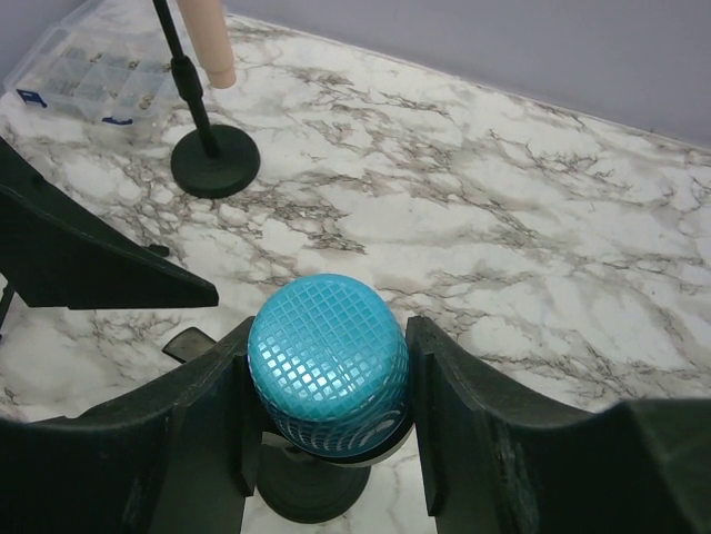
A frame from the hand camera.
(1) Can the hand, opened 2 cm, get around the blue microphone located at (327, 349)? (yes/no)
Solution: no
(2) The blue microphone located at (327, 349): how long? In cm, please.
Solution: 4.8 cm
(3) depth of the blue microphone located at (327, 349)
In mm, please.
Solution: 103 mm
